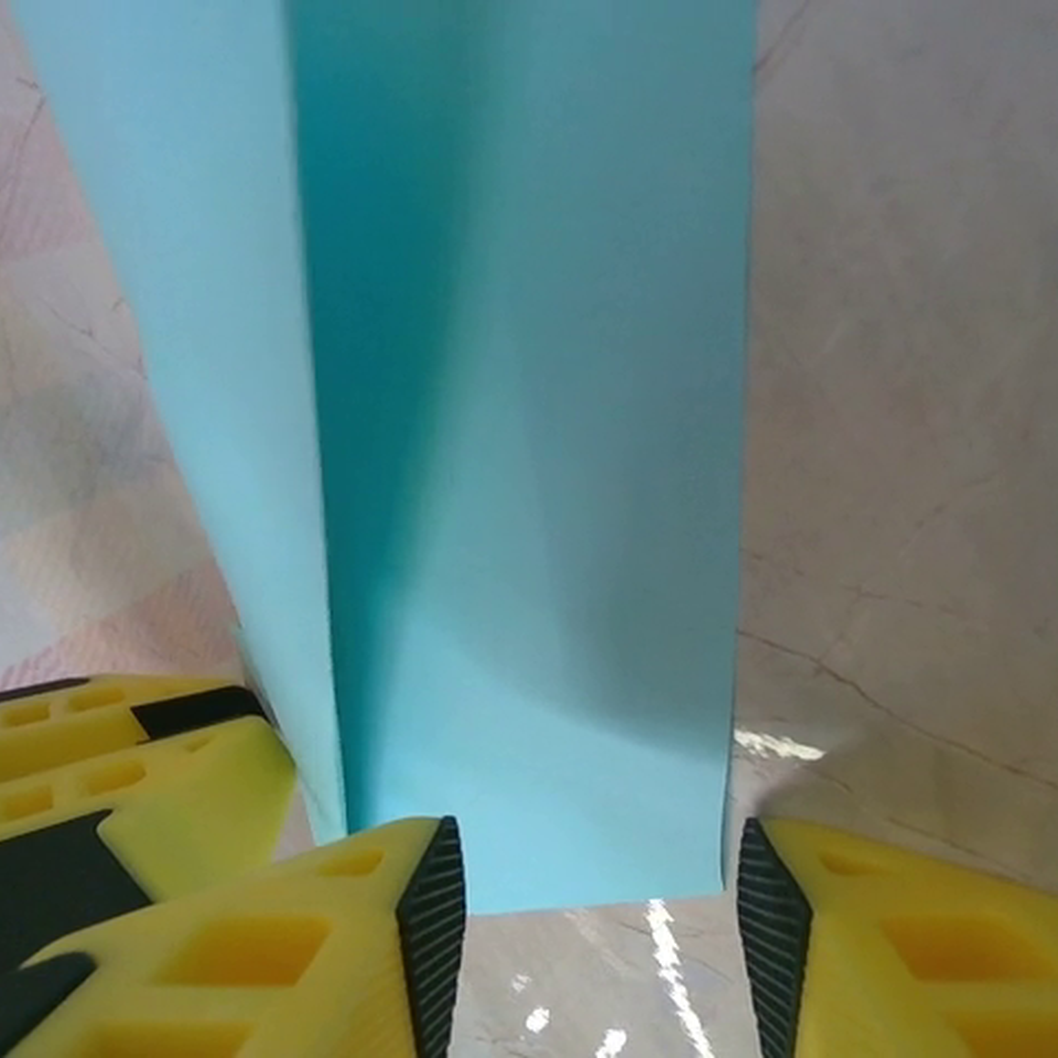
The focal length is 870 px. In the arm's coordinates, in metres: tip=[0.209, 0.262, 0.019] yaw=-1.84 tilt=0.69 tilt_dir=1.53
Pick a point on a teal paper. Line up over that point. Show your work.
Teal paper: pixel (521, 170)
Going straight down, the gripper lands at: (656, 797)
Error right in the image: about -0.014 m
Error up in the image: about 0.067 m
Image right, in the arm's axes = (cos(yaw), sin(yaw)) = (cos(-1.84), sin(-1.84)) = (-0.266, -0.964)
Image up, in the arm's axes = (-sin(yaw), cos(yaw)) = (0.964, -0.266)
Move = error right * image right + error up * image up = -0.014 * (-0.266, -0.964) + 0.067 * (0.964, -0.266) = (0.068, -0.004) m
Target = tip + move = (0.209, 0.262) + (0.068, -0.004) = (0.277, 0.258) m
Distance to move = sqrt(0.068^2 + (-0.004)^2) = 0.068 m
Lined up before the move (within 0.02 m)? 0.068 >= 0.02, so no
